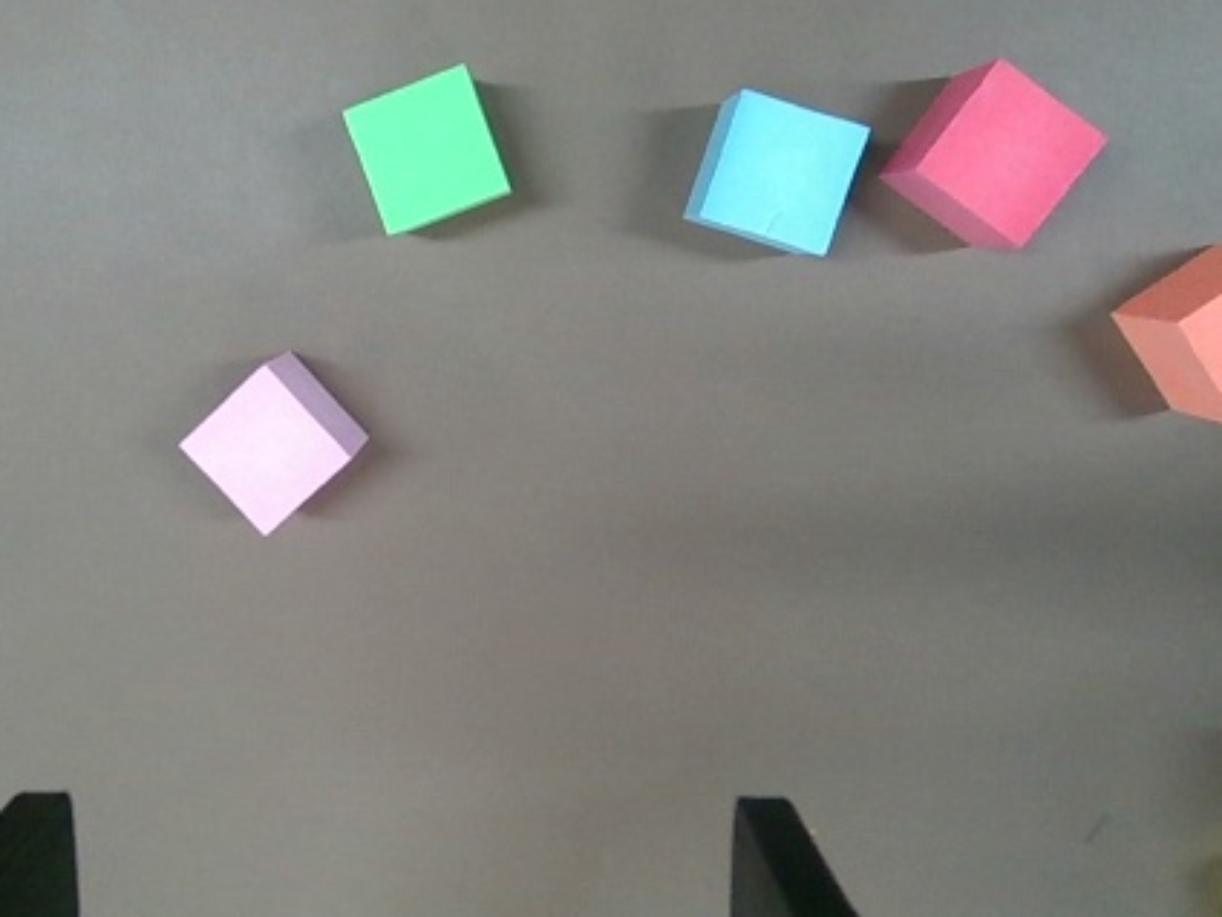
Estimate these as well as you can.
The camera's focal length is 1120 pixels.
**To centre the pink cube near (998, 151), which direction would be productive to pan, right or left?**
Right.

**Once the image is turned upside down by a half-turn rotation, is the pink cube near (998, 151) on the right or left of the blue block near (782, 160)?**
Left.

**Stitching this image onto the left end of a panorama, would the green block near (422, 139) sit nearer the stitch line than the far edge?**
No.

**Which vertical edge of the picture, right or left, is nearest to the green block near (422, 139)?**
Left.

